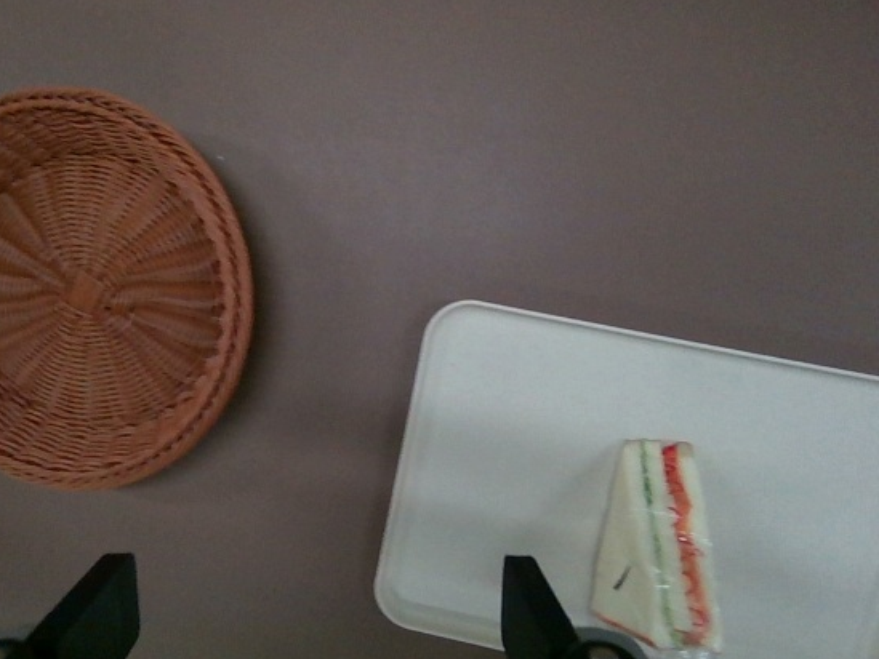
If someone assumed the basket at (69, 282) was exactly as large as the sandwich, would they underestimate or overestimate the size of the basket at (69, 282)? Answer in JSON. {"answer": "underestimate"}
Turning the camera which way, left or right, would fail to move the sandwich toward the centre of the frame? Answer in JSON. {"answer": "left"}
Would someone be mistaken to describe the sandwich as smaller than the basket at (69, 282)? Answer in JSON. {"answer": "no"}
To tow the sandwich further from the centre of the photo, which side of it should the rope be tied to, right or left? Answer in JSON. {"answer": "right"}
